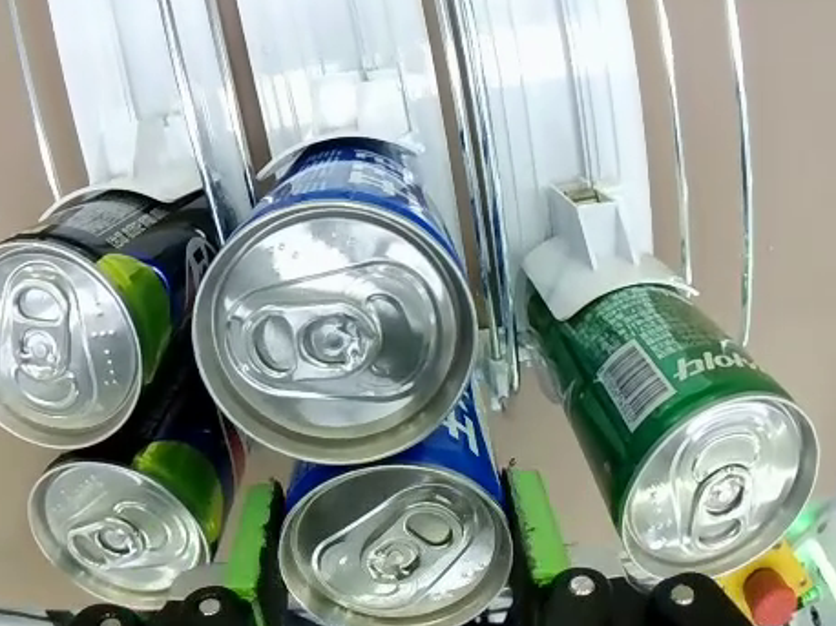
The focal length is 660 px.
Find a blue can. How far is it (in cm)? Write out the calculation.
Position in the image: (395, 544)
Opposite edges: (287, 583), (502, 490)
Size in the image = √((502 − 287)² + (583 − 490)²) = 234 px
True size ≈ 4.9 cm
Distance = focal length × true size / size in the image = 660 × 4.9 / 234 = 13.8 cm
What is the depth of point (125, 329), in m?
0.138
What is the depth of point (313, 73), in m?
0.223
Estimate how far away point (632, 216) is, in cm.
23.6
